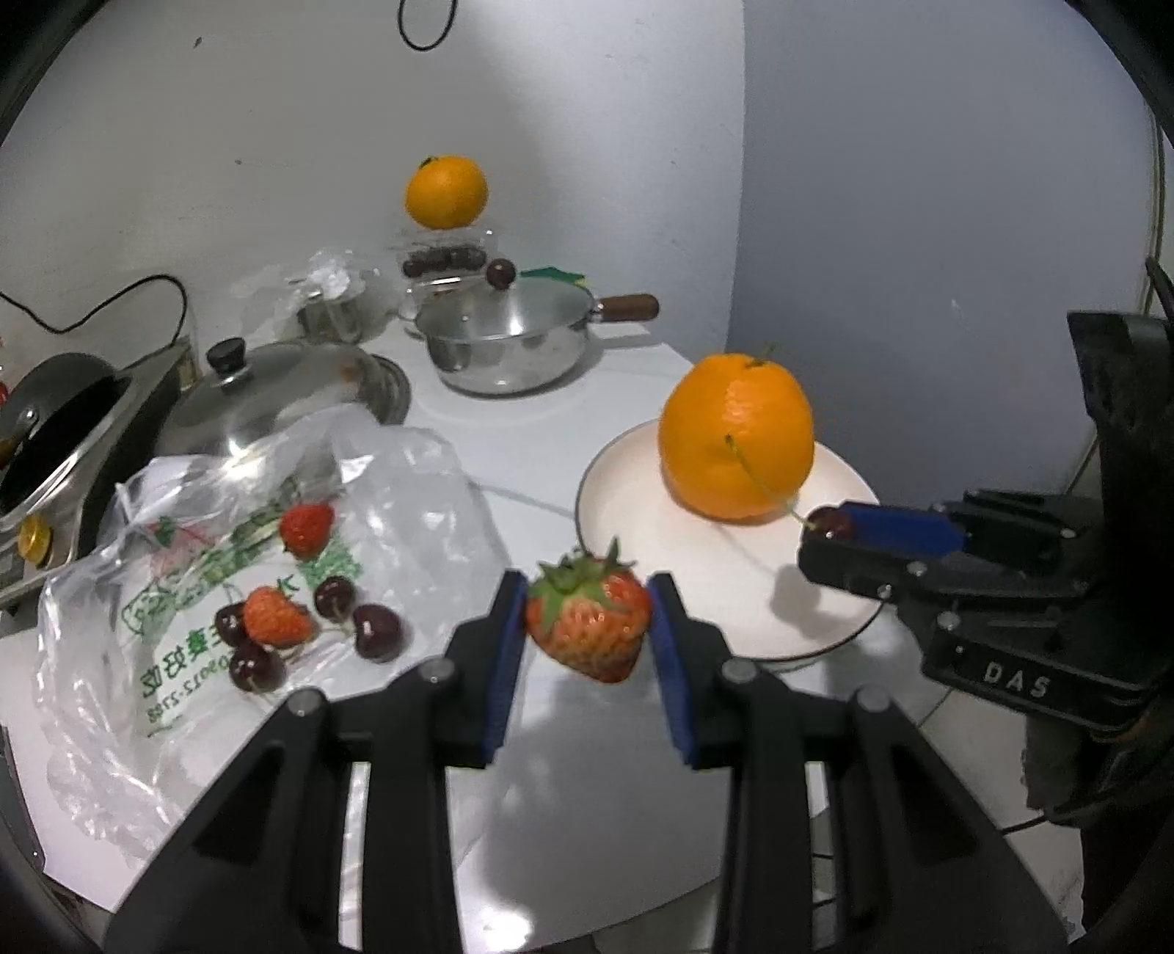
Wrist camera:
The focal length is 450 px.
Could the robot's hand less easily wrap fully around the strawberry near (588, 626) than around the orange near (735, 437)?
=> no
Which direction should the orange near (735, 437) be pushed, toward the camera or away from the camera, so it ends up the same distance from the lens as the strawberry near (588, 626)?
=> toward the camera
